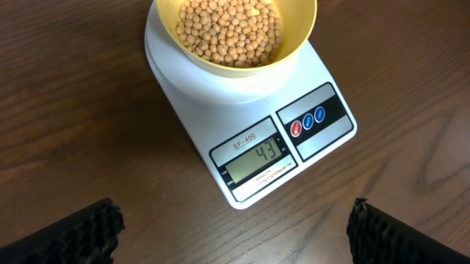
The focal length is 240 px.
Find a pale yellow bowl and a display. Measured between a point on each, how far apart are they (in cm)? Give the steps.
Pale yellow bowl: pixel (294, 14), depth ≈ 20.1 cm
Display: pixel (257, 158), depth ≈ 21.9 cm
Gap in the image plane ≈ 12.7 cm
Depth gap = 21.9 − 20.1 = 1.8 cm
Total distance = √(gap in the image plane² + depth gap²) = √(12.7² + 1.8²) = 12.8 cm
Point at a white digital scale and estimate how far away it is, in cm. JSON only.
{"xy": [263, 132], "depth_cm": 22.1}
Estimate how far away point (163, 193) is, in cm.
22.0
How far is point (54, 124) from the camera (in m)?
0.218
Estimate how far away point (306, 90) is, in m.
0.233
